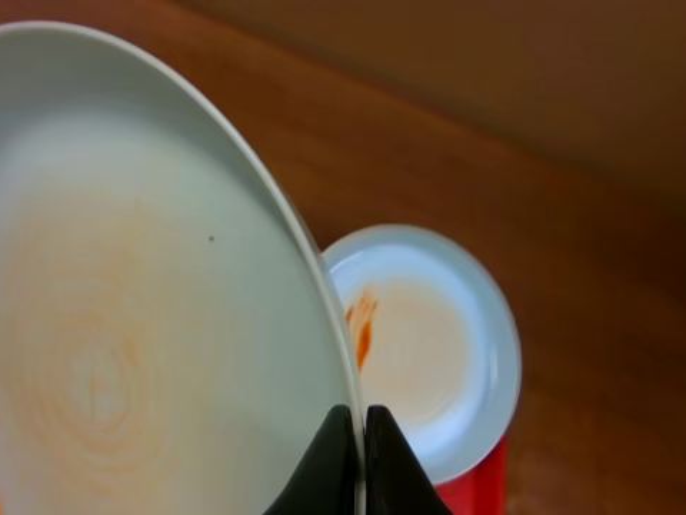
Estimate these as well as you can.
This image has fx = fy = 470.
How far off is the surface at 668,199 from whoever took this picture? In camera coordinates, the surface at 668,199 has a depth of 589 mm.
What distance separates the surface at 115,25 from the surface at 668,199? As the crow flies, the surface at 115,25 to the surface at 668,199 is 663 mm.
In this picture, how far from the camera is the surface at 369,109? The distance from the camera to the surface at 369,109 comes out to 477 mm.
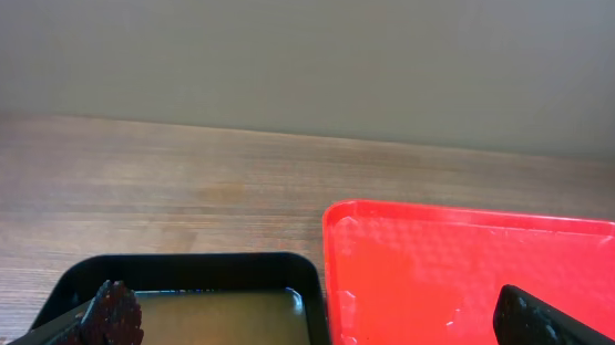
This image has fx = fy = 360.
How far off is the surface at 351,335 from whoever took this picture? In camera coordinates, the surface at 351,335 has a depth of 276 mm.
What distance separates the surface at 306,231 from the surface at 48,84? As the crow flies, the surface at 306,231 to the surface at 48,84 is 480 mm.
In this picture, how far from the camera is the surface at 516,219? The distance from the camera to the surface at 516,219 comes out to 423 mm.
